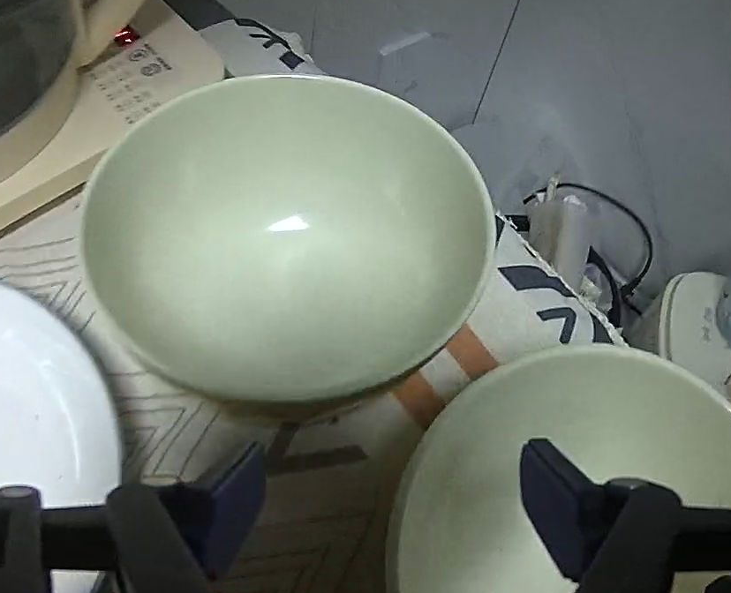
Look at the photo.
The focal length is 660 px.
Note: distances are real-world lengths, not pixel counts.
Prompt: How far does point (445,178) sit from point (695,101)? Answer in a sentence.
Response: They're about 66.4 cm apart.

Prompt: I need to know which of point (695,101) and point (254,284) is farther from the camera. Answer in a sentence.
Response: Point (695,101) is further away.

Prompt: Which of point (689,40) and point (639,168) is at the front, depth-wise? Tell me briefly.
Response: Should be point (689,40).

